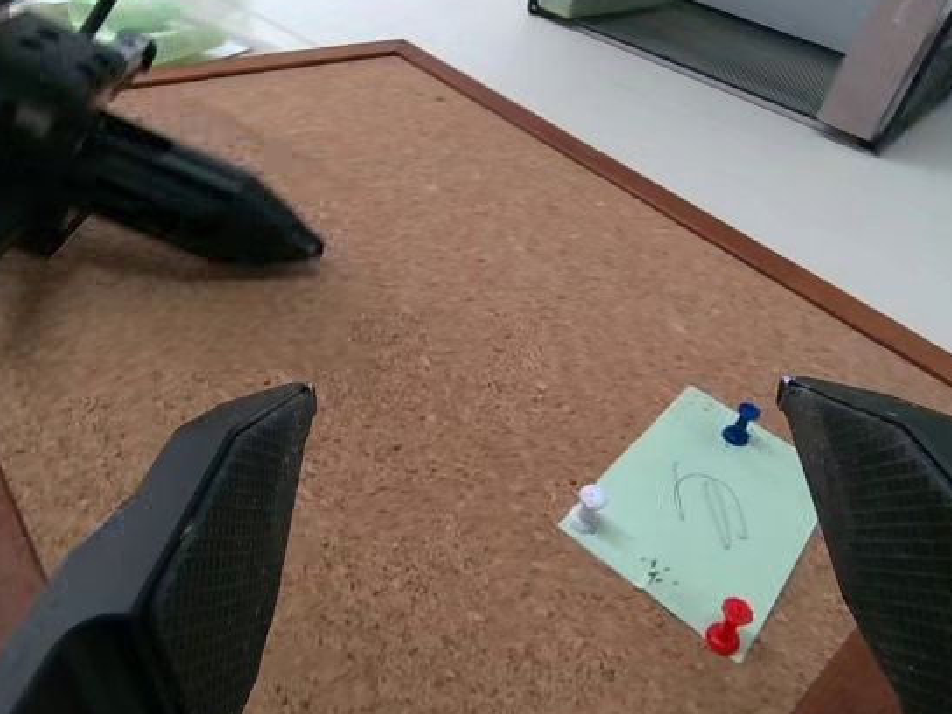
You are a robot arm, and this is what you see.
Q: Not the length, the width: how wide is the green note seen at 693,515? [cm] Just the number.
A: 5.0
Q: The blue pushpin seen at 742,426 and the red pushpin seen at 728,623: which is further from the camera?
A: blue pushpin
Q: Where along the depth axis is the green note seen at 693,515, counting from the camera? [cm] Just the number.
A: 17.4
